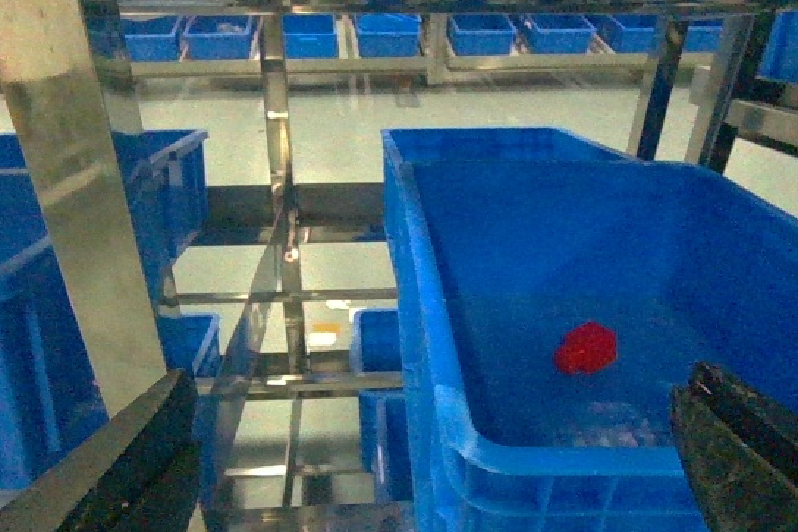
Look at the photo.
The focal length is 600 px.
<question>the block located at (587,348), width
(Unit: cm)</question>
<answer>Approximately 5.6 centimeters.</answer>
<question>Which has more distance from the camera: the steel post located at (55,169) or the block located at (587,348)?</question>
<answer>The block.</answer>
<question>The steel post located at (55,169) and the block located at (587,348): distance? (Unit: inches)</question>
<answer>Approximately 18.6 inches.</answer>
